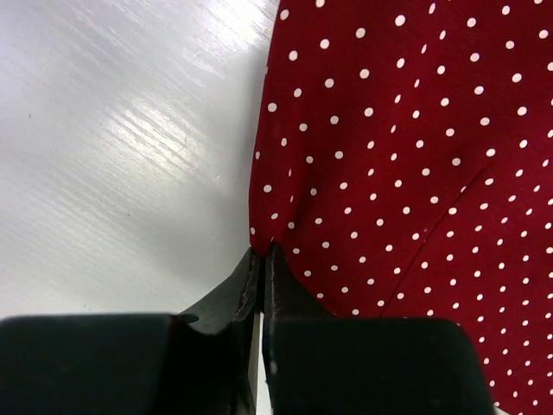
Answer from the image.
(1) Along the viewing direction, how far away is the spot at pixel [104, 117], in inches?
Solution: 4.9 inches
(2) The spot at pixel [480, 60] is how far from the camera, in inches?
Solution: 4.9 inches
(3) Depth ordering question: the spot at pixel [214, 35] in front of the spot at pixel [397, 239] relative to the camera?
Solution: yes
